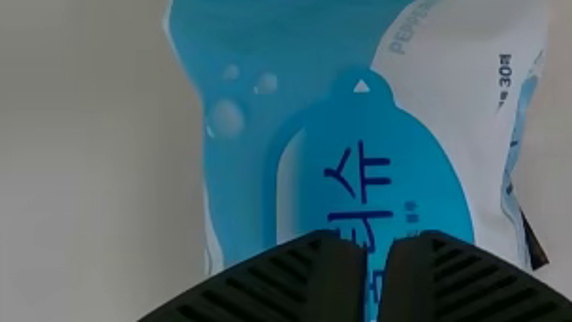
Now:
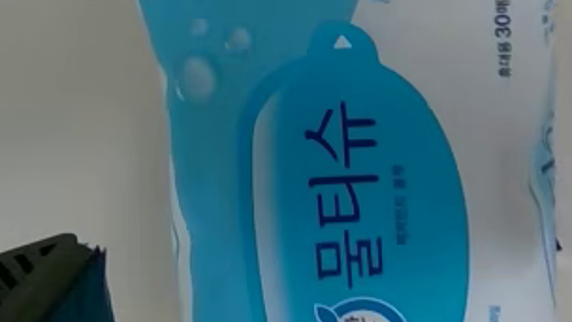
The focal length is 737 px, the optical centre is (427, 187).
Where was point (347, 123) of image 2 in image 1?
[364, 161]
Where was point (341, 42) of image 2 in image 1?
[360, 86]
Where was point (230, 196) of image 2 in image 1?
[256, 227]
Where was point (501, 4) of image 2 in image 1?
[504, 58]
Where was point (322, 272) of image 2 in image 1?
hidden
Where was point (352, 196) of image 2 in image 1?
[368, 230]
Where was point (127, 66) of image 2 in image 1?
[143, 103]
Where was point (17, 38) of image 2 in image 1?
[39, 76]
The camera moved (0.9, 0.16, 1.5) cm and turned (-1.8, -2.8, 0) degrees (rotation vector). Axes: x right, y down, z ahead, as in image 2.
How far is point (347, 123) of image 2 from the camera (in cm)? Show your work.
Match in image 1: (364, 161)
Lens distortion: small
Without the rotation = (364, 161) rotated by (1.8, 2.8, 0) degrees = (400, 138)
Shift in x = 400 - 347 = 53 px
Pixels from centre = 400 - 427 = -27 px
Depth = (focal length * move right - pixels from centre * move ahead) / shift = (737 * 0.9 - (-27) * 1.5) / 53 = (663.3 - (-40.5)) / 53 = 703.8 / 53 = 13.3 cm
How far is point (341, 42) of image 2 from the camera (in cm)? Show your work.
Match in image 1: (360, 86)
Lens distortion: small
Without the rotation = (360, 86) rotated by (1.8, 2.8, 0) degrees = (396, 63)
Shift in x = 396 - 341 = 55 px
Pixels from centre = 396 - 427 = -31 px
Depth = (focal length * move right - pixels from centre * move ahead) / shift = (737 * 0.9 - (-31) * 1.5) / 55 = (663.3 - (-46.5)) / 55 = 709.8 / 55 = 12.9 cm
